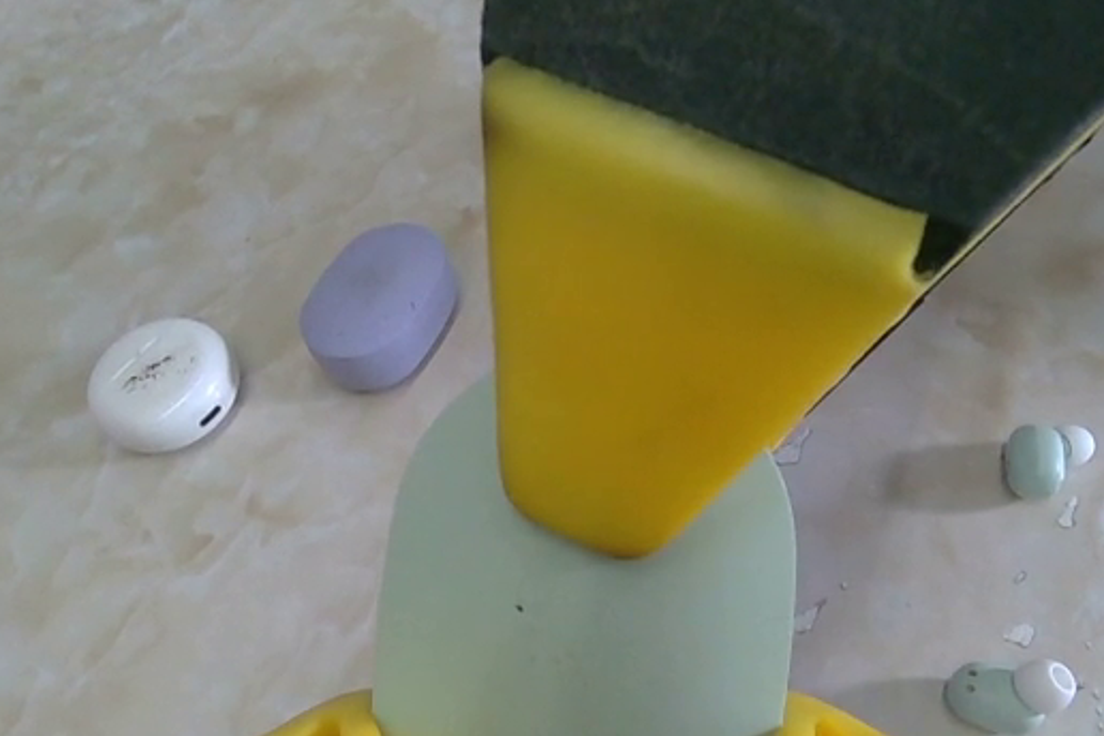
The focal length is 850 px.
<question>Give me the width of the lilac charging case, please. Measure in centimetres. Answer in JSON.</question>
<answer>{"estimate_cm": 5.7}</answer>
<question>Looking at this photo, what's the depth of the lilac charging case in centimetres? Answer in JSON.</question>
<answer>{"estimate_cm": 27.0}</answer>
